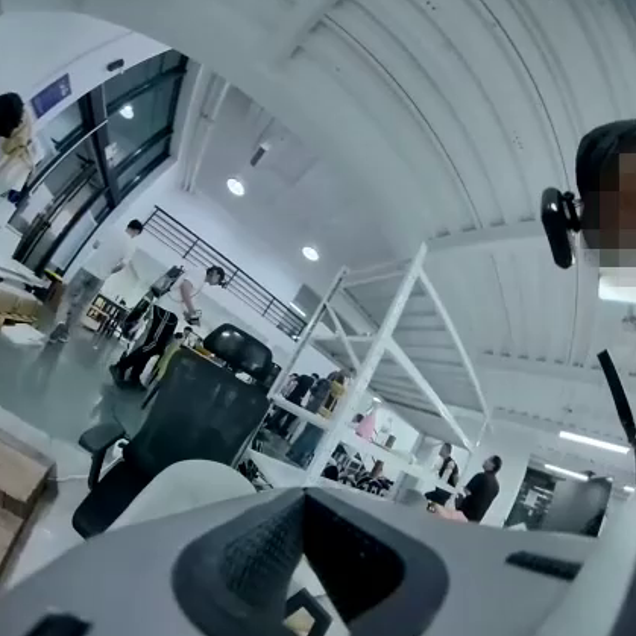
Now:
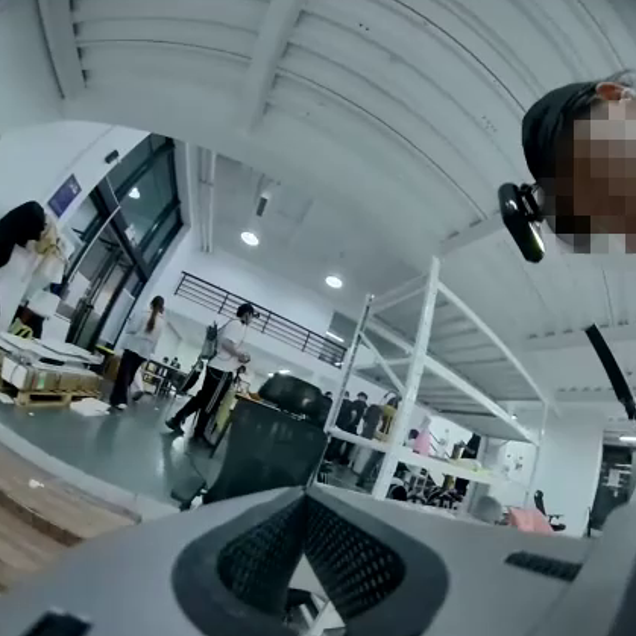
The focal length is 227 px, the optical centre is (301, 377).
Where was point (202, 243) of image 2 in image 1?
[184, 181]
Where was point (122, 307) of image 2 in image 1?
[81, 231]
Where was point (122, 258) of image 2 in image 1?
[94, 178]
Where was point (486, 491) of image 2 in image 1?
[414, 484]
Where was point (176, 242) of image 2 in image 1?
[157, 173]
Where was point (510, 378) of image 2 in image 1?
[460, 385]
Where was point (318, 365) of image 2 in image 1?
[274, 332]
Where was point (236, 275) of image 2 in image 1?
[211, 222]
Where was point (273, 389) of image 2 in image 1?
[223, 344]
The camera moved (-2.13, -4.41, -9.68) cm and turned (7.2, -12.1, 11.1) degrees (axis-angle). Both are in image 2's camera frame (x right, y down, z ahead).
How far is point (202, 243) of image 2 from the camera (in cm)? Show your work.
In image 1: (184, 181)
Lens distortion: too large to triangulate
Estimated depth ≈ 624.0 cm
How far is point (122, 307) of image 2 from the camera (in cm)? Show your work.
In image 1: (81, 231)
Lens distortion: too large to triangulate
Estimated depth ≈ 428.2 cm
